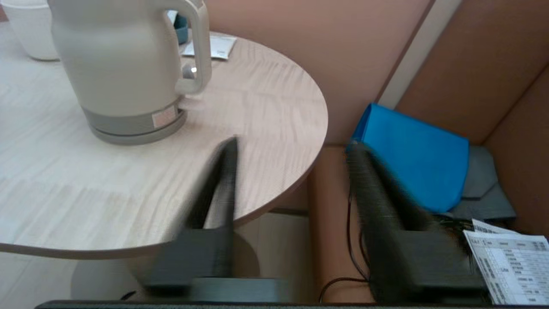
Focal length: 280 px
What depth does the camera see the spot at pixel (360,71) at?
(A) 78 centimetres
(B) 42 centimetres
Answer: A
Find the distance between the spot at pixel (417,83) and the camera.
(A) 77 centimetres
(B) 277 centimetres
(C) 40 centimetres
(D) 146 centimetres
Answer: A
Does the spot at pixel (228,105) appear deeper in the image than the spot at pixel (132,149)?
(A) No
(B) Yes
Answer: B
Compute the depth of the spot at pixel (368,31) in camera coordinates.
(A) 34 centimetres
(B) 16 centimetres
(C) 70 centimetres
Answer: C
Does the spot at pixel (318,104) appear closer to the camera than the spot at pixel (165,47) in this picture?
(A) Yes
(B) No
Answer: B
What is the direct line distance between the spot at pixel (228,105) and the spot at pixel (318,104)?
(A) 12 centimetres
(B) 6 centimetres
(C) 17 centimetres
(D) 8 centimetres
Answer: C
